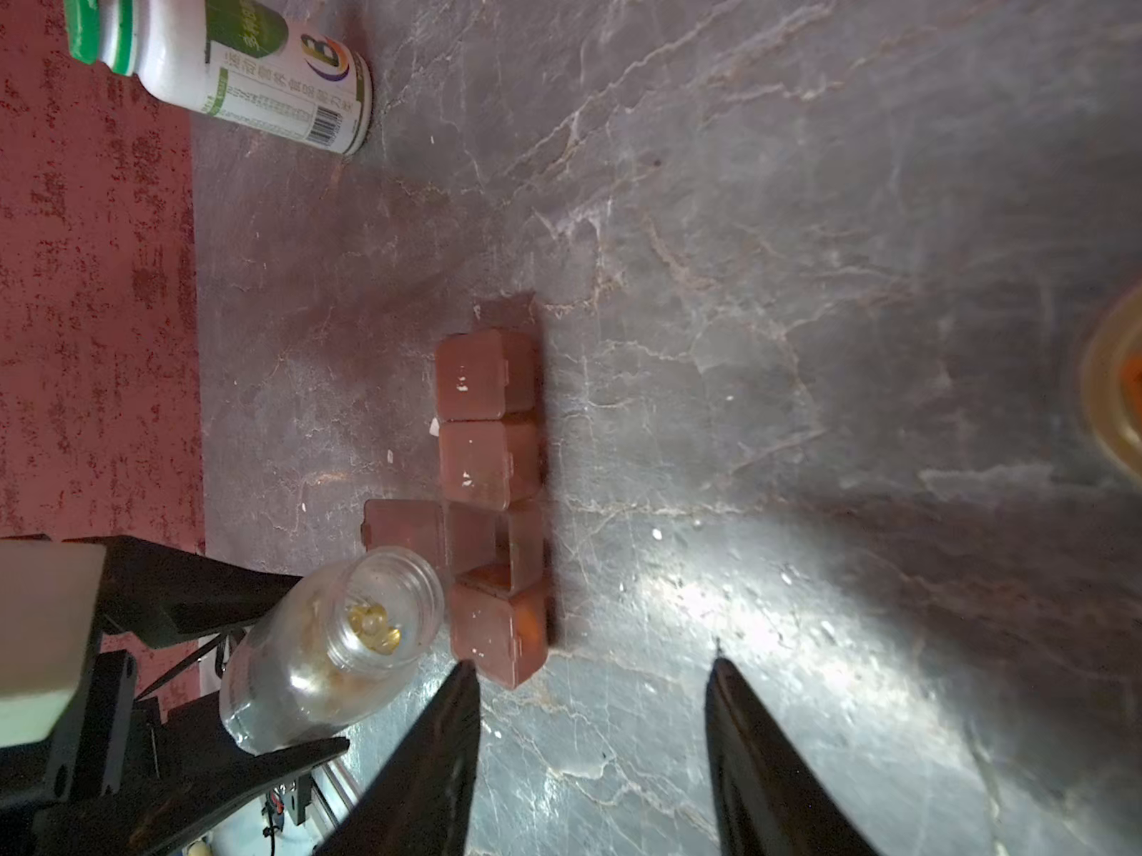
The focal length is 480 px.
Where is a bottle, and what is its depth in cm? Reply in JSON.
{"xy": [329, 656], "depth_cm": 15.0}
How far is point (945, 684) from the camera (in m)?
0.101
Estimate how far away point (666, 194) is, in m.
0.138
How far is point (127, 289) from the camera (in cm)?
55.6
